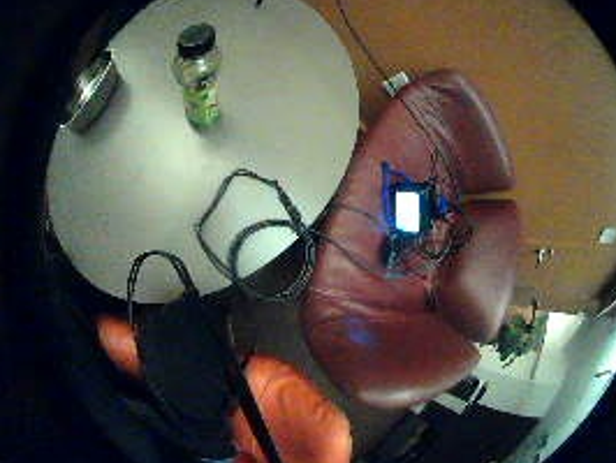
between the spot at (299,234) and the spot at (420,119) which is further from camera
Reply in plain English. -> The spot at (420,119), I'd say.
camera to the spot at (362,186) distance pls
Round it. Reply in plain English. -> The spot at (362,186) sits about 0.42 m away.
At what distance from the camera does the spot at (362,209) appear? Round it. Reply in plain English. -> Looks like 0.42 m.
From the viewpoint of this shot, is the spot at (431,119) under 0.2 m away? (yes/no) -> No.
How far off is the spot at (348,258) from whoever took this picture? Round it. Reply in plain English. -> I'd say 0.40 m.
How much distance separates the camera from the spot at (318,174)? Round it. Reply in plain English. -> It's about 0.38 m away.
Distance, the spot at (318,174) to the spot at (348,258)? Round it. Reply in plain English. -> Around 0.20 m, point to point.
